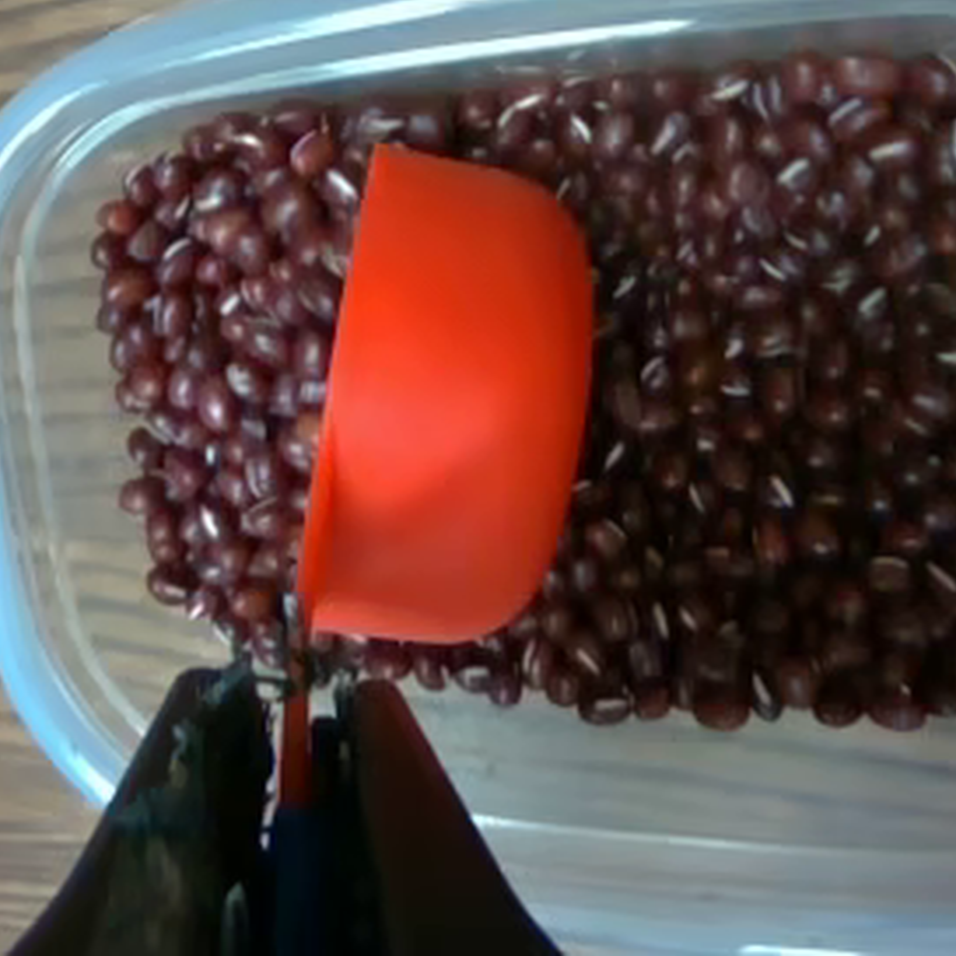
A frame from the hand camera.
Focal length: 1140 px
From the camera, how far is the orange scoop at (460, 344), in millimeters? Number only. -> 125
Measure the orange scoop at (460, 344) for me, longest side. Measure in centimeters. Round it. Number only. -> 6
